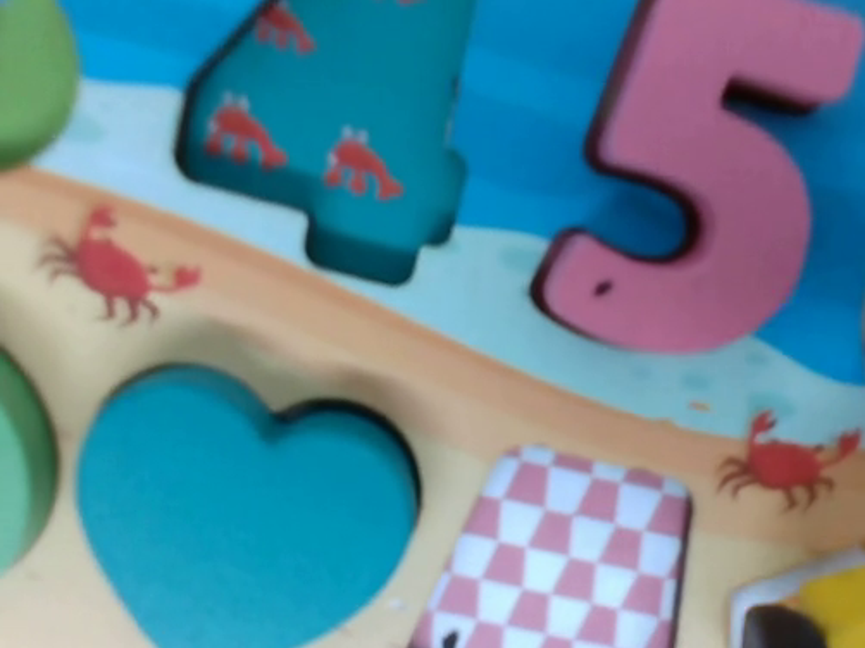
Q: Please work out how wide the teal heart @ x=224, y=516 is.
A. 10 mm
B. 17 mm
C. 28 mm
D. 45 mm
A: C
